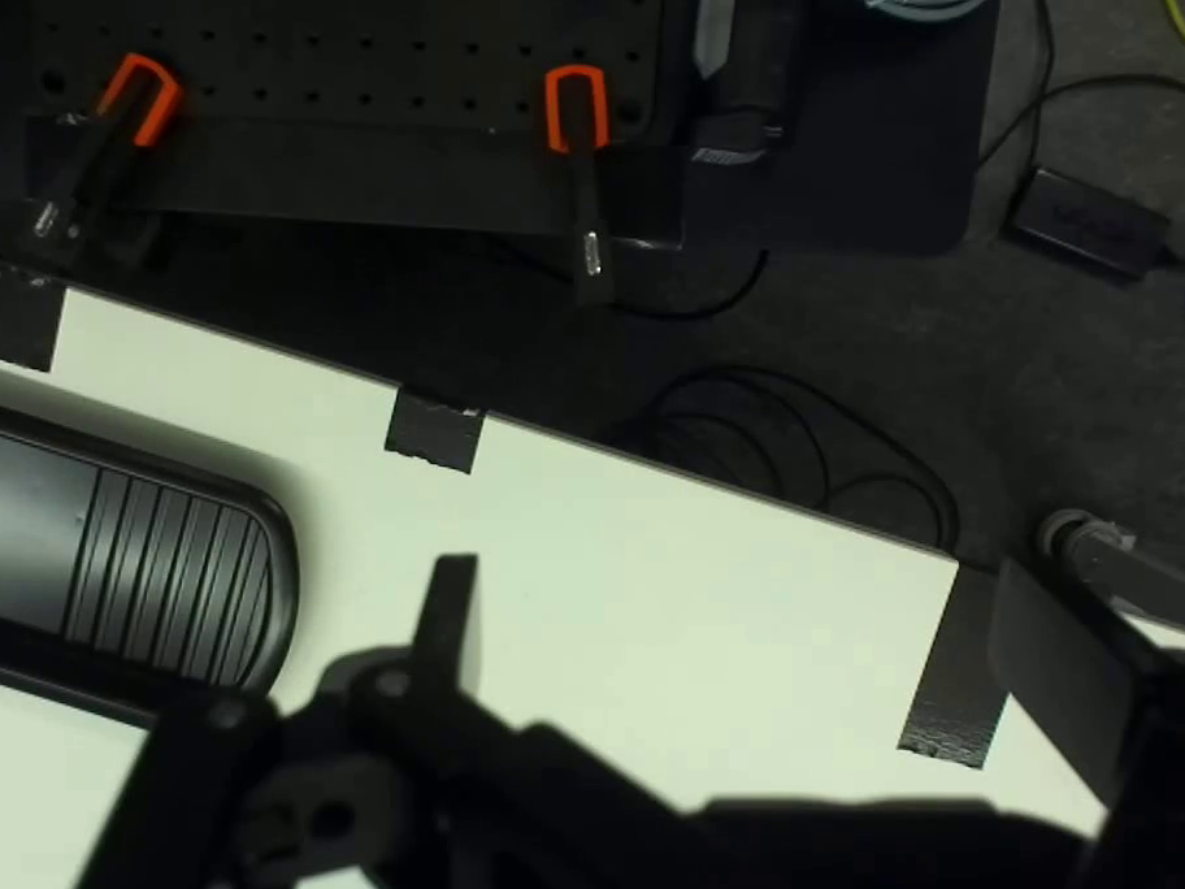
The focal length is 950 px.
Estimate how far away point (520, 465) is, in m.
0.527
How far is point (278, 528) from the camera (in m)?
0.511
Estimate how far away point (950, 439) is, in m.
1.331
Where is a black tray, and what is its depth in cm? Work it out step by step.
Pixel: (59, 563)
Opposite edges: (23, 689), (100, 439)
Size in the image = sqrt((100 - 23)^2 + (689 - 439)^2) = 262 px
True size: about 15.0 cm
Distance = focal length * true size / size in the image = 950 * 15.0 / 262 = 54.4 cm
